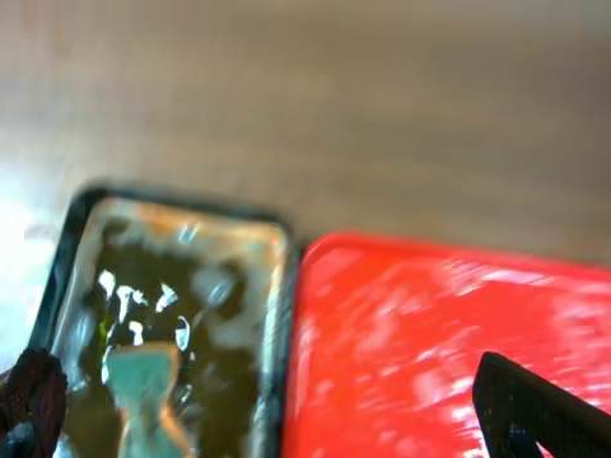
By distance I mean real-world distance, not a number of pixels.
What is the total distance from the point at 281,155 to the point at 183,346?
204 millimetres

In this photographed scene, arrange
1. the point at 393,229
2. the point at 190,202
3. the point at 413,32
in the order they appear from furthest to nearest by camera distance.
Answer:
1. the point at 413,32
2. the point at 393,229
3. the point at 190,202

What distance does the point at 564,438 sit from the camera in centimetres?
7.1

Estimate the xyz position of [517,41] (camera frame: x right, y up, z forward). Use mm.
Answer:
(266, 236, 541)

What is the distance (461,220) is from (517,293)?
3.40 inches

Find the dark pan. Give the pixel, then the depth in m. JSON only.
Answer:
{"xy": [180, 293], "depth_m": 0.340}

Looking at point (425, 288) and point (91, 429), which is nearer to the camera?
point (91, 429)

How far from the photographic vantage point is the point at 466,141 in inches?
18.49

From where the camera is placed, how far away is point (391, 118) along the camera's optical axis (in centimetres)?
45.9

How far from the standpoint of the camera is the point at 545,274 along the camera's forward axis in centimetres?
42.7

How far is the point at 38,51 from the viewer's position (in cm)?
39.6

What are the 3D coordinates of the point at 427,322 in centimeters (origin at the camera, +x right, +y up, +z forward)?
(10.9, -8.5, 38.5)

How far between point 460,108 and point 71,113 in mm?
415

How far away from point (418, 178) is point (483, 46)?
218 millimetres

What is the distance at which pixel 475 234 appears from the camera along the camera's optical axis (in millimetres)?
432

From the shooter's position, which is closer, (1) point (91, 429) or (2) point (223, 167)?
(1) point (91, 429)

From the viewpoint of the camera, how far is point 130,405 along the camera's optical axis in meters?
0.286

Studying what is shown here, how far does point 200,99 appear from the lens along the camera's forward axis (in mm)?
417
